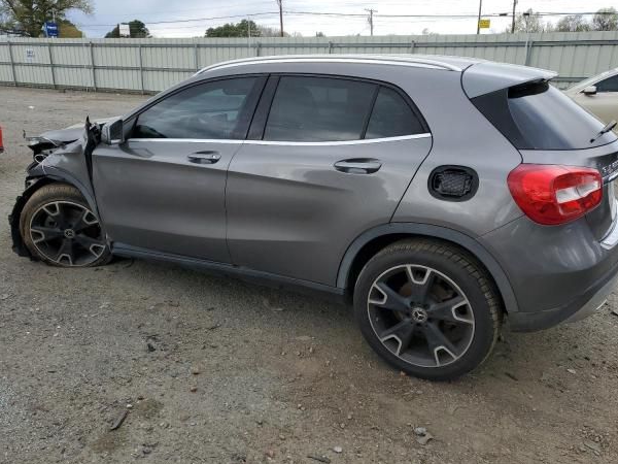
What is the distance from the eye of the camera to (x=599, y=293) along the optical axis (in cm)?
276

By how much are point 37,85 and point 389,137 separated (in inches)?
1104

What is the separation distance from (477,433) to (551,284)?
2.66ft

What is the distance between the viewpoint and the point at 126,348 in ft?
10.9

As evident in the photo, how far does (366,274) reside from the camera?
3.02m

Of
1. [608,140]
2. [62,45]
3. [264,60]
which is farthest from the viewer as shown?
[62,45]

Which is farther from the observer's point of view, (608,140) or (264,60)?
(264,60)

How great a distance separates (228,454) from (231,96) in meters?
2.18

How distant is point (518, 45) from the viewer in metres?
16.4

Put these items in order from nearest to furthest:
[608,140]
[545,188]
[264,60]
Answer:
[545,188] < [608,140] < [264,60]

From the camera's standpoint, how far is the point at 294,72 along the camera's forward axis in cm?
333

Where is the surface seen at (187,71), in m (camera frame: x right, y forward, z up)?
(-4.95, 22.07, 6.55)

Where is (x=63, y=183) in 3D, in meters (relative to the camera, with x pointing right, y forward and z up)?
(-1.98, 4.35, 0.39)

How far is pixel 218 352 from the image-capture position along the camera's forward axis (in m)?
3.31

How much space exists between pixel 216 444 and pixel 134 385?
2.30 feet

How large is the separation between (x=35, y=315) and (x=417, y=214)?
270 cm

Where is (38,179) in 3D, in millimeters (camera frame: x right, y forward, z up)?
(-2214, 4428, 426)

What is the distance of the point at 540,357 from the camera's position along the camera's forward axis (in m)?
3.29

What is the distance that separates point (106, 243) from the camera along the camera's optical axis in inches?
167

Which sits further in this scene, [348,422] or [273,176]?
[273,176]

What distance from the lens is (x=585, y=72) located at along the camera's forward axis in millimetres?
15398

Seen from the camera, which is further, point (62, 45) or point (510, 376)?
point (62, 45)

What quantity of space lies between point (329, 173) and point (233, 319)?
1325 mm
